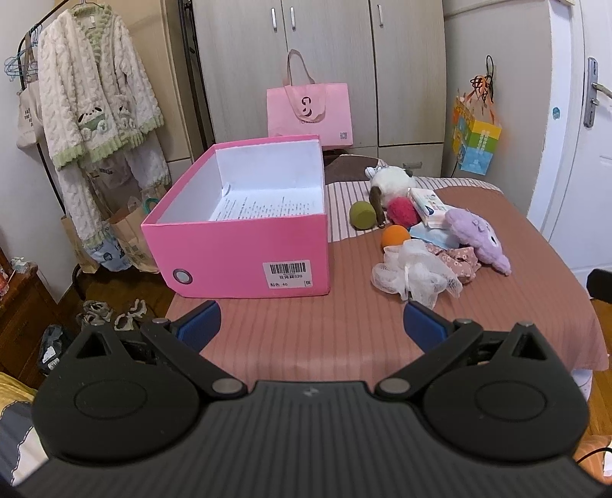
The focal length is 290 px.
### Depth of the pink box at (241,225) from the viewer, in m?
Looks like 0.270 m.

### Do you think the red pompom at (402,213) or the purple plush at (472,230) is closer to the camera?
The nearer one is the purple plush.

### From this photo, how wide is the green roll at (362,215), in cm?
I'd estimate 3.9 cm.

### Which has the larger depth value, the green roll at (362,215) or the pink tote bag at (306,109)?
My answer is the pink tote bag.

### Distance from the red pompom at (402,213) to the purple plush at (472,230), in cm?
11.7 cm

